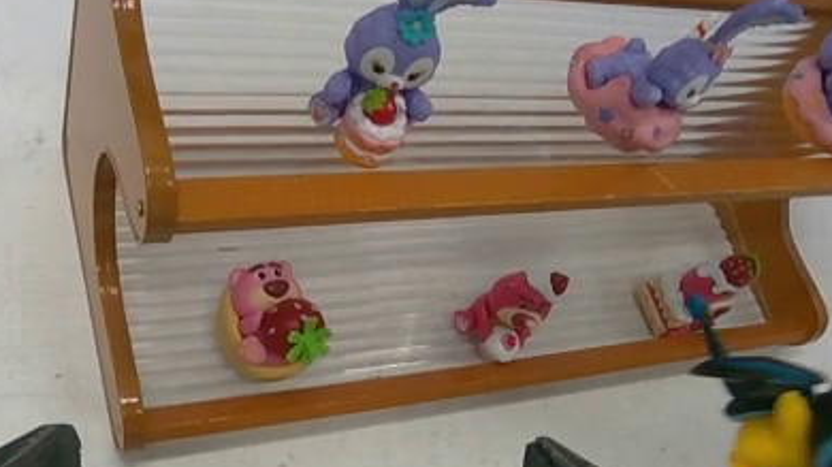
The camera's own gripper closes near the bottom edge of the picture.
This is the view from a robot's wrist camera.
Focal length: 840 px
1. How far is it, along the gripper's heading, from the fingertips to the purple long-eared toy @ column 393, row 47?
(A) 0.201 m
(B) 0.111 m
(A)
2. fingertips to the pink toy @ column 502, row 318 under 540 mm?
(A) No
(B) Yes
(B)
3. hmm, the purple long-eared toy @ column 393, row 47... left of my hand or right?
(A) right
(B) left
(A)
